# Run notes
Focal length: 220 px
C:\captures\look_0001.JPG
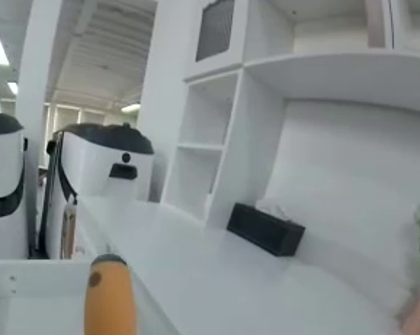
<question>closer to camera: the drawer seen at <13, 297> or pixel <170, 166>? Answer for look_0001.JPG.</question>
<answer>The drawer seen at <13, 297></answer>
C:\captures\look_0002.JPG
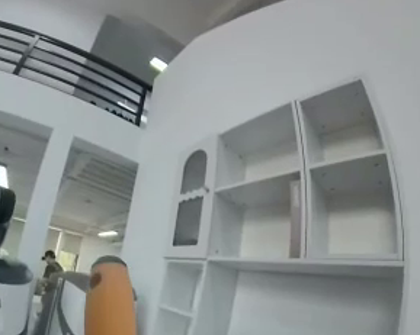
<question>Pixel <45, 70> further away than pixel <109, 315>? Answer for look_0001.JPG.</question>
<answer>Yes</answer>
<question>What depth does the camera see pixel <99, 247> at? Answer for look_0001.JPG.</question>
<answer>0.449 m</answer>
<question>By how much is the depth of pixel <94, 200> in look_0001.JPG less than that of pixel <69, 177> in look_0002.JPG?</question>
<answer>2.139 m</answer>
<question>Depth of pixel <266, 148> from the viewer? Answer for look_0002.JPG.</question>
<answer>1.334 m</answer>
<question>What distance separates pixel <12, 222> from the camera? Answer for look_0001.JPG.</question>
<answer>0.734 m</answer>
